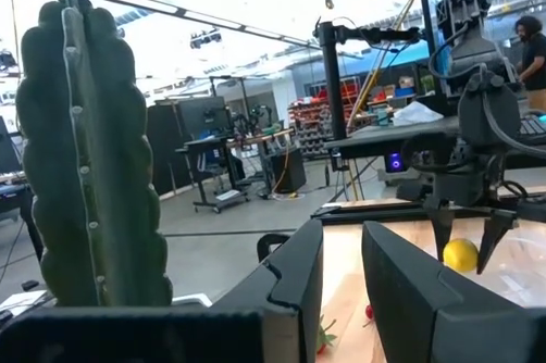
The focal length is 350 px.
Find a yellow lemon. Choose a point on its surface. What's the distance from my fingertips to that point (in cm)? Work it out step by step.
Where the fingertips would meet: pixel (343, 235), depth ≈ 11.0 cm
Yellow lemon: pixel (461, 252), depth ≈ 44.4 cm
Ahead = object depth − fingertip depth = 44.4 − 11.0 = 33.4 cm
Right of the fingertips ≈ 18.1 cm
Down from the fingertips ≈ 8.1 cm
Distance = √(ahead² + right² + down²) = √(33.4² + 18.1² + 8.1²) = 38.8 cm
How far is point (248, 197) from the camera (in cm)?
484.1
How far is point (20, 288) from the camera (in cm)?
316.6
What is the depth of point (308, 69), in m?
5.222
